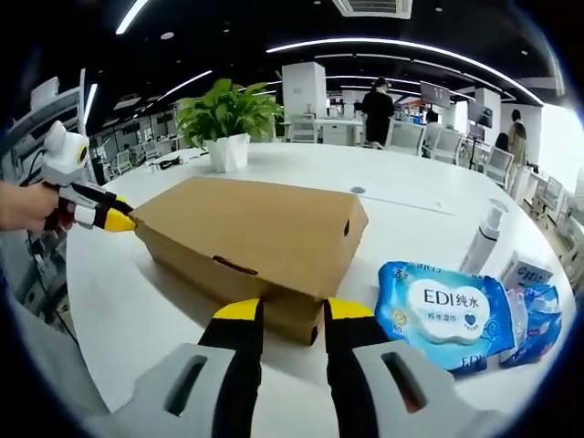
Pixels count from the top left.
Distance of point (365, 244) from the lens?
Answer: roughly 0.281 m
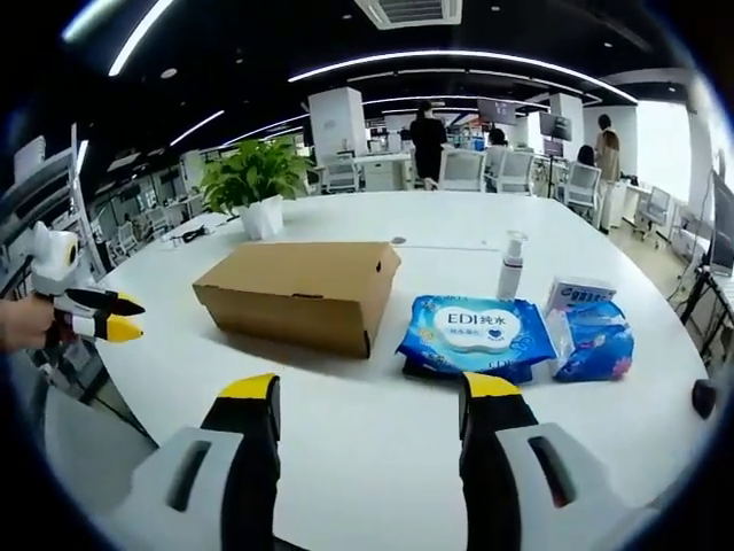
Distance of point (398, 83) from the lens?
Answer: roughly 4.503 m
